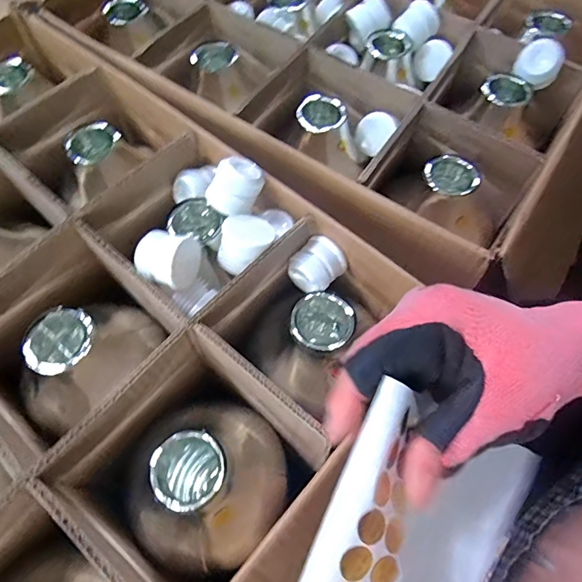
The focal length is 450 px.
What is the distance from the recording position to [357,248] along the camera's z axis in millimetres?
381

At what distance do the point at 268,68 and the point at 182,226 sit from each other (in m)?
0.29

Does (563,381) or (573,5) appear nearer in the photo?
(563,381)

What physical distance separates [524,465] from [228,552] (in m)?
0.23

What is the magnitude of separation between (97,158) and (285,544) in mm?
385

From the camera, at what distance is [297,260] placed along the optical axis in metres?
0.40

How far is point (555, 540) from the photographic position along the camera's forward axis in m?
0.24

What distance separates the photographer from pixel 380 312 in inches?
16.72

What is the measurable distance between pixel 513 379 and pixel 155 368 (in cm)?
25.1

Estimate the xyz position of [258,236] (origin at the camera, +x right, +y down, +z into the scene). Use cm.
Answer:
(-2.8, -4.7, 38.7)

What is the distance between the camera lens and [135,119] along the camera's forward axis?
0.51 m

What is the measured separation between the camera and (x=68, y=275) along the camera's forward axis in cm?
43.7

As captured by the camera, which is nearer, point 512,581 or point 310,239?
point 512,581

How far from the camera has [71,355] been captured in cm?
35.1

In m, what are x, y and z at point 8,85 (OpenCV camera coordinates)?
(-0.308, -0.224, 0.488)

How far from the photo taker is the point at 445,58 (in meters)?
0.53

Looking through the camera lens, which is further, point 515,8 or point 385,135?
point 515,8

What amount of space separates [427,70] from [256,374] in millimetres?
436

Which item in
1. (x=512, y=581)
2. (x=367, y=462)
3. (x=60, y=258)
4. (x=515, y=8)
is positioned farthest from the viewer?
(x=515, y=8)

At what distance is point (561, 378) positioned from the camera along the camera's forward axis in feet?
0.59

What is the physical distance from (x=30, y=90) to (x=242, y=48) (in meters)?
0.25

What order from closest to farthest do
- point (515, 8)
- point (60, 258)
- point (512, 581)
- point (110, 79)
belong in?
point (512, 581)
point (60, 258)
point (110, 79)
point (515, 8)

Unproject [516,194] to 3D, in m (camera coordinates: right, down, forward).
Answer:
(0.243, -0.104, 0.483)
